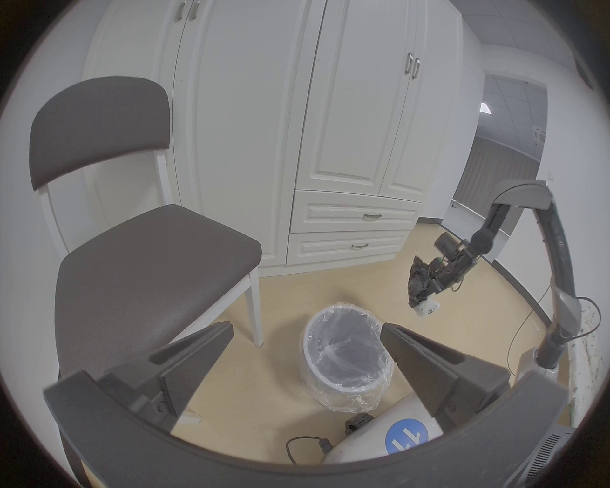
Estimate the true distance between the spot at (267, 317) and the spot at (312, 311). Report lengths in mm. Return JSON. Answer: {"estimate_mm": 192}
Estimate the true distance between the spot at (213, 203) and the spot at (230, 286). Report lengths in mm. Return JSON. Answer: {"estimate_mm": 403}
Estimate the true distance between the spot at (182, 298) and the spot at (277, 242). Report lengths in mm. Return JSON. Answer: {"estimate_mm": 527}
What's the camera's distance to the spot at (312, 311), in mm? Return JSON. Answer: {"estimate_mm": 687}
